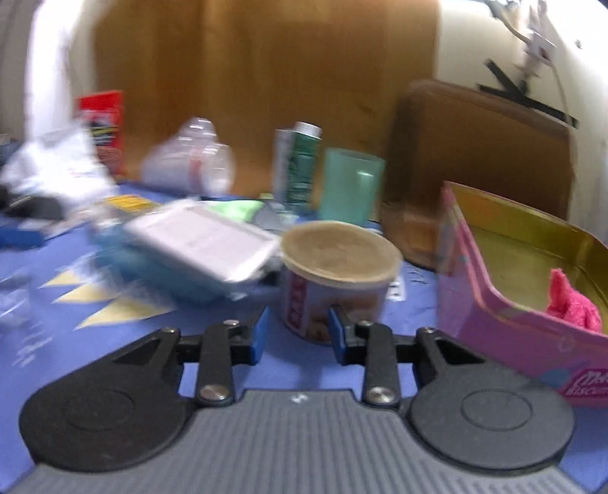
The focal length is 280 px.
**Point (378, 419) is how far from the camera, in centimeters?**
about 4.8 cm

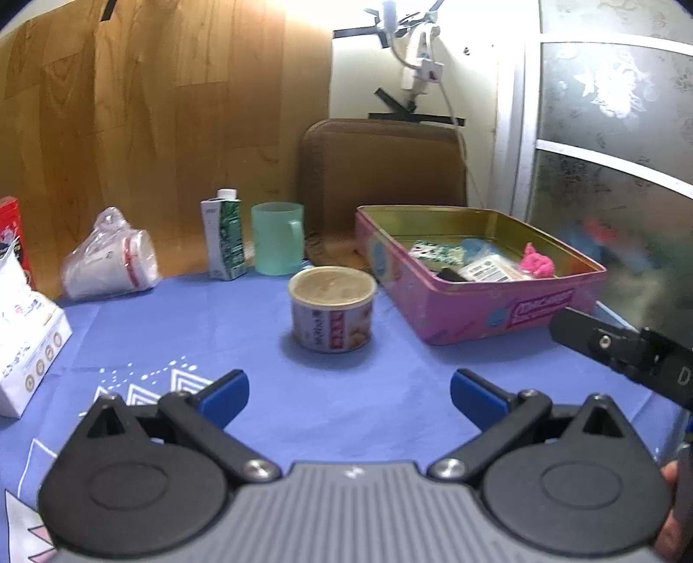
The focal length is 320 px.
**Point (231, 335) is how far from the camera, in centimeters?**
about 31.3 cm

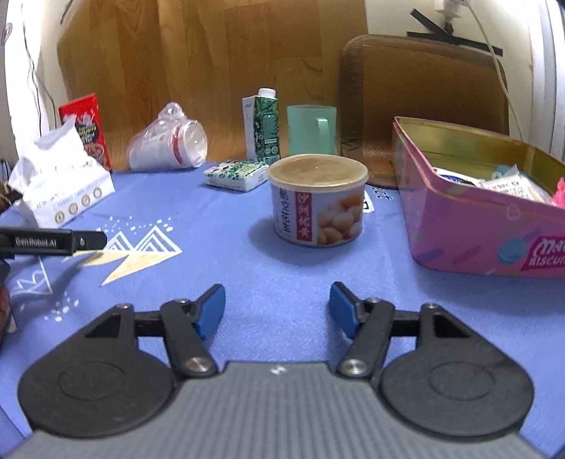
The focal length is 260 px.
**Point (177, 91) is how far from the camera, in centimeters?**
about 46.9 cm

